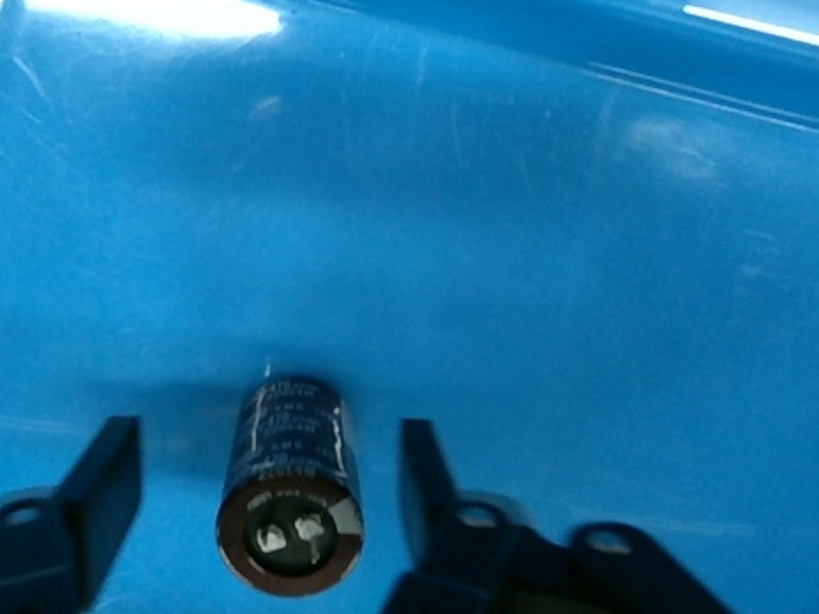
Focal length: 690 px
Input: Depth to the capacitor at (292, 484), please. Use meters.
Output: 0.14 meters.
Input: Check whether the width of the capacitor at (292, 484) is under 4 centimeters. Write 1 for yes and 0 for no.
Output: 1
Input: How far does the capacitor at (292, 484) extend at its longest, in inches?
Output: 2 inches.
